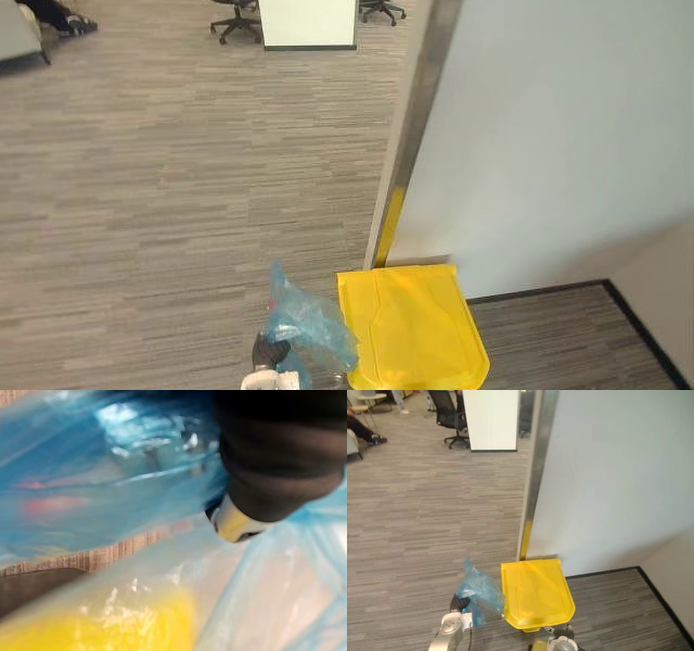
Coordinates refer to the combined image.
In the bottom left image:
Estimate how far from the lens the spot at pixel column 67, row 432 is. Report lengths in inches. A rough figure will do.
4 in
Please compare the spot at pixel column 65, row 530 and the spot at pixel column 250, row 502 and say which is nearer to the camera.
the spot at pixel column 250, row 502
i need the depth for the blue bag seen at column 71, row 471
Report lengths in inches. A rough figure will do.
5 in
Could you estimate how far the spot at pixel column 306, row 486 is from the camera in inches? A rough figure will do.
3 in
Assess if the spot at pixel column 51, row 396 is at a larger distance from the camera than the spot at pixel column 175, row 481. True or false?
false
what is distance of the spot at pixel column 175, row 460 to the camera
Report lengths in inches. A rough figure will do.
5 in
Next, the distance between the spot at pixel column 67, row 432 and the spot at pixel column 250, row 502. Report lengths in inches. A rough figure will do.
3 in
